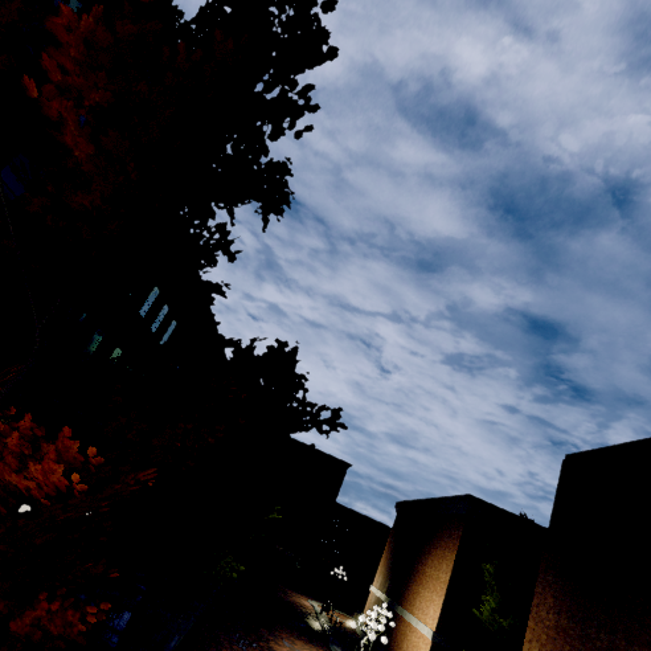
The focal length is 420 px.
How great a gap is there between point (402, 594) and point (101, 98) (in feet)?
98.7

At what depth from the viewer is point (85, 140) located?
3780 millimetres

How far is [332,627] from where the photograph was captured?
1112 inches

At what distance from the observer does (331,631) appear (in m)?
26.8

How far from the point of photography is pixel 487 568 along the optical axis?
1823 cm

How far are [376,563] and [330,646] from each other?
31.8 metres

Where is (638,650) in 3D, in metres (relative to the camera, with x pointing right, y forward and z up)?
(7.61, 10.22, -8.03)

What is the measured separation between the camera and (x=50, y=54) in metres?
3.45

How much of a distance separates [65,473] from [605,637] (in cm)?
1458

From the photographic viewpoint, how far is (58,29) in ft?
11.0

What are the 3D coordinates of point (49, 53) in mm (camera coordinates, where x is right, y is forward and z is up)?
(-2219, 3445, 2134)

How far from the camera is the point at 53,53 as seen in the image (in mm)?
3444

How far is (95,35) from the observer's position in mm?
3366

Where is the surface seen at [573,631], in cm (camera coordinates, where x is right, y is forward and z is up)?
(729, 1227, -916)

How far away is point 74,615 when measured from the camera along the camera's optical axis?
323 centimetres
